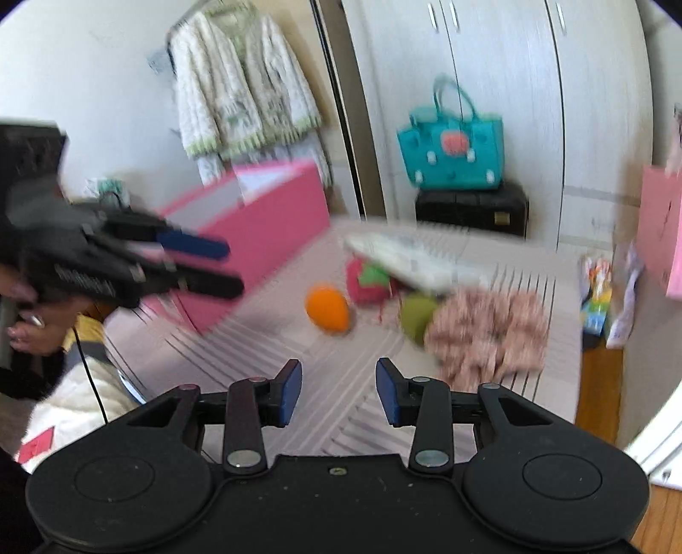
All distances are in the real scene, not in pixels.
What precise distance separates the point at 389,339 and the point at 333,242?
0.21 m

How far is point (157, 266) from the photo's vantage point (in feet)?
0.45

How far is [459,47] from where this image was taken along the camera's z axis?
27.70 inches

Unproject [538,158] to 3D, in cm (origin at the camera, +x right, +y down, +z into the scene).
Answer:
(64.0, -44.0, 79.7)

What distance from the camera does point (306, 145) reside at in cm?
124.4

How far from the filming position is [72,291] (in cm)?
10.6

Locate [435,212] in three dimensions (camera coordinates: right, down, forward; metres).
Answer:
(0.287, -0.248, 0.884)

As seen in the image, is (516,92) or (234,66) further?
(234,66)

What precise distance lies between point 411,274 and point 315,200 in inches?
9.50

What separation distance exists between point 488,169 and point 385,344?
746mm

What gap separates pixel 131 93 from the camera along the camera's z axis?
3.425 ft

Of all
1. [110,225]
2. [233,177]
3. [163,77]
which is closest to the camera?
[110,225]

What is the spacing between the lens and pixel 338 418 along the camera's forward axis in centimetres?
22.0

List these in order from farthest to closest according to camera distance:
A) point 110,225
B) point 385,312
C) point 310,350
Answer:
point 385,312 → point 310,350 → point 110,225

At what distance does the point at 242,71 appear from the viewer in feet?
2.93

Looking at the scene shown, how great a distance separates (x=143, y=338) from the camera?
351 millimetres

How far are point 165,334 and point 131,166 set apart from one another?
4.373 feet

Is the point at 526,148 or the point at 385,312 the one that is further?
the point at 526,148

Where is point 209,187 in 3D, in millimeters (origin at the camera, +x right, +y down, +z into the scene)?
(-224, -190, 501)

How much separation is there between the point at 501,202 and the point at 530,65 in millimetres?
467

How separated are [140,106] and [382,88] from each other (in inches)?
44.73

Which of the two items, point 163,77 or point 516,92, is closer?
point 516,92

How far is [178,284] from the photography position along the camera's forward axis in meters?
0.15
